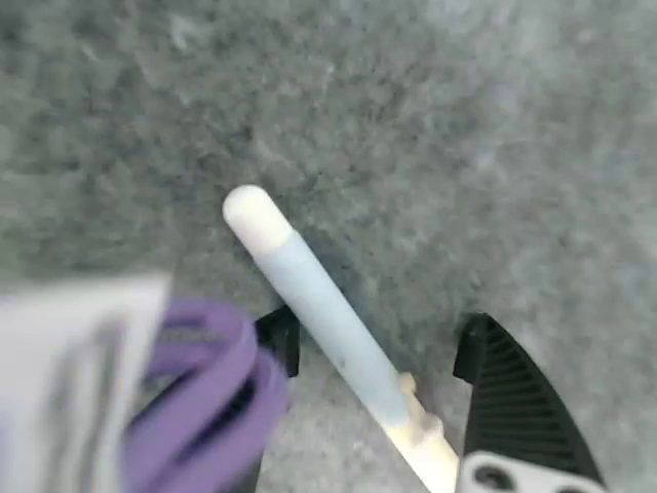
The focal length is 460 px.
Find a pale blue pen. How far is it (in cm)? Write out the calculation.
Position in the image: (312, 304)
Edges: (325, 354), (364, 324)
Apparent span = sqrt((364 - 325)**2 + (354 - 324)**2) = 49 px
Real span ~ 1.2 cm
Depth = focal length * real span / apparent span = 460 * 1.2 / 49 = 11.3 cm
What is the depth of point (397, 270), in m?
0.117
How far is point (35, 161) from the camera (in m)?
0.106
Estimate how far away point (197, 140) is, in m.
0.105
